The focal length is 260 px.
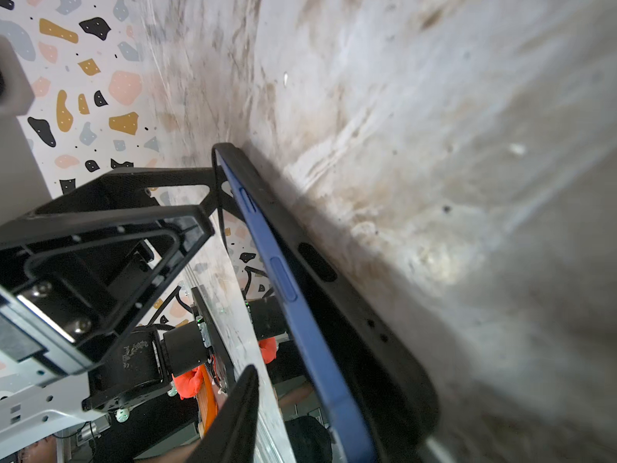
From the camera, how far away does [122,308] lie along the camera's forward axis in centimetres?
11.9

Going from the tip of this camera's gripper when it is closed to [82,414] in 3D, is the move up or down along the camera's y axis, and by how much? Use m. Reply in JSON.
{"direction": "down", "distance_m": 0.147}

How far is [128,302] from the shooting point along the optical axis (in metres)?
0.118

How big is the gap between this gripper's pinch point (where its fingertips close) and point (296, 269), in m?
0.037

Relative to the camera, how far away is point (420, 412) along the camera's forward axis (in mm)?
66

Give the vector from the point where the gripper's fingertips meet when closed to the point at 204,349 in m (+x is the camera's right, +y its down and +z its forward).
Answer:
(-0.153, 0.115, 0.290)

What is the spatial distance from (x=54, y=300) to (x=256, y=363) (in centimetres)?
15.5

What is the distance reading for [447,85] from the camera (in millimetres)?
50

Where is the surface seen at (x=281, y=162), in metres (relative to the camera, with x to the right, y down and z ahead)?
(-0.012, -0.027, 0.110)

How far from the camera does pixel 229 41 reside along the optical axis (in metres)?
0.124

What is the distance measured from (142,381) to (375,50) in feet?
1.338

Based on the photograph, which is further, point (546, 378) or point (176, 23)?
point (176, 23)

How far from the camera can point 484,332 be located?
0.055 meters

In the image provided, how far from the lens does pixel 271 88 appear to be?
102mm

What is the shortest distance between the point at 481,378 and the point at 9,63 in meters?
0.215

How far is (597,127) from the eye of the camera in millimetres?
36

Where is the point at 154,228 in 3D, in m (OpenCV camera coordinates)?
(-0.067, -0.001, 0.112)

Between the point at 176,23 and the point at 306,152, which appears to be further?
the point at 176,23

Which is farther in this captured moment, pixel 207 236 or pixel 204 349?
pixel 204 349

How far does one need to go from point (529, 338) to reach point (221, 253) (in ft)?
0.755

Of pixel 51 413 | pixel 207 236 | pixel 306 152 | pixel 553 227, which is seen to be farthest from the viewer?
pixel 51 413

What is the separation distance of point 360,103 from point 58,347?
15.1 centimetres

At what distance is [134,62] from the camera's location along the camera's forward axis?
501 millimetres

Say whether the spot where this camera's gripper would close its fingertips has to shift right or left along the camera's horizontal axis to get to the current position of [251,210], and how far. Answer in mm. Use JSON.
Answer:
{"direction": "left", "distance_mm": 20}

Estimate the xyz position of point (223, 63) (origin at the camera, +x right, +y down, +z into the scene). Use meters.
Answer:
(-0.046, -0.084, 0.137)

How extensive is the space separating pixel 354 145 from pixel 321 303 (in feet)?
0.156

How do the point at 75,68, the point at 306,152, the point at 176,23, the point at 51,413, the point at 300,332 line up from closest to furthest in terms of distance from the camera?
the point at 300,332 < the point at 306,152 < the point at 176,23 < the point at 51,413 < the point at 75,68
